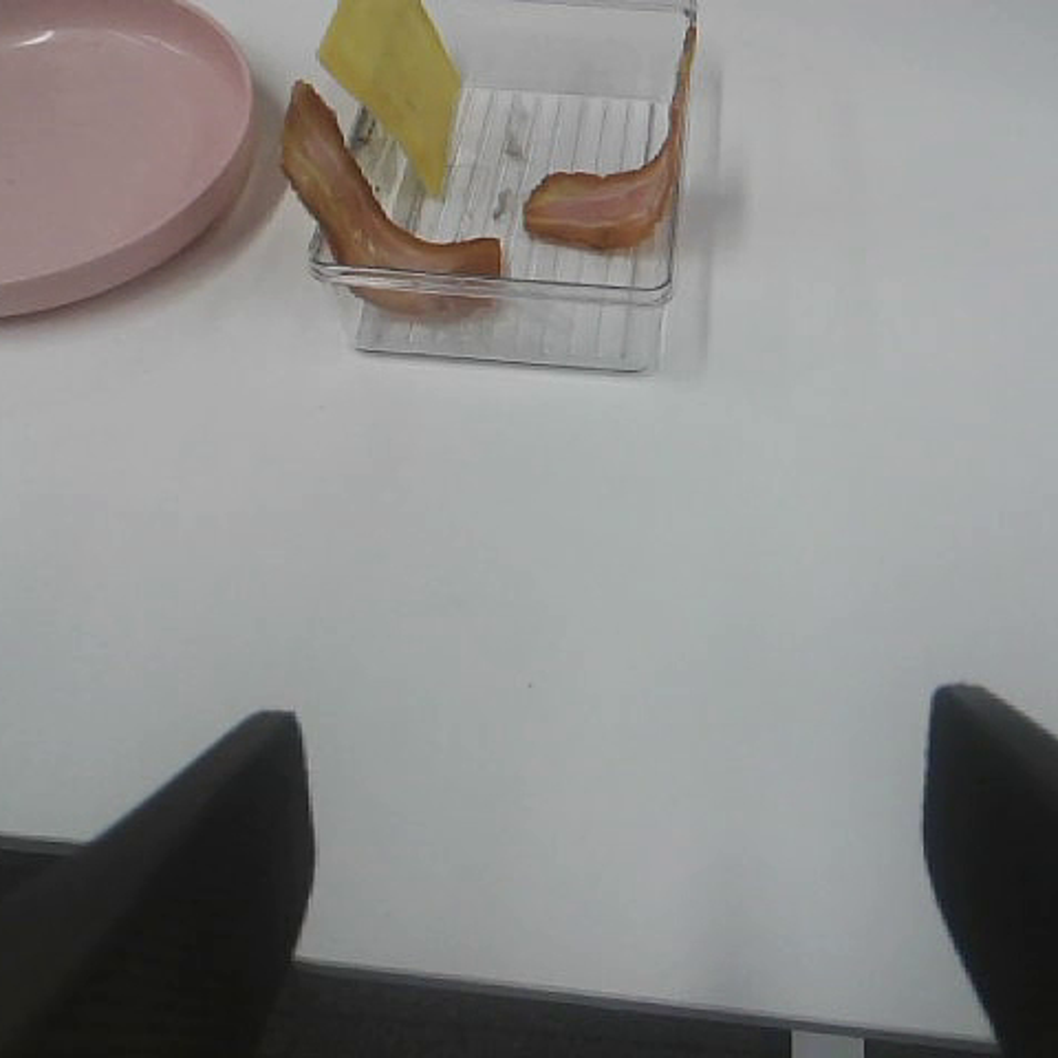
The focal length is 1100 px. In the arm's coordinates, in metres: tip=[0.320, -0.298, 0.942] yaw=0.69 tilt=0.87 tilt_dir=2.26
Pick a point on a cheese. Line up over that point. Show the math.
Cheese: pixel (393, 76)
Going straight down, the gripper lands at: (577, 971)
Error right in the image ≈ -0.077 m
Error up in the image ≈ 0.337 m
Image right, in the arm's axes = (cos(yaw), sin(yaw)) = (cos(0.69), sin(0.69)) = (0.771, 0.637)
Image up, in the arm's axes = (-sin(yaw), cos(yaw)) = (-0.637, 0.771)
Move = error right × image right + error up × image up = -0.077 × (0.771, 0.637) + 0.337 × (-0.637, 0.771) = (-0.274, 0.211) m
New position = tip + move = (0.320, -0.298) + (-0.274, 0.211) = (0.046, -0.087) m
Length of the move = √((-0.274)² + 0.211²) = 0.346 m
Lined up to begin with (within 0.02 m)? 0.346 ≥ 0.02, so no
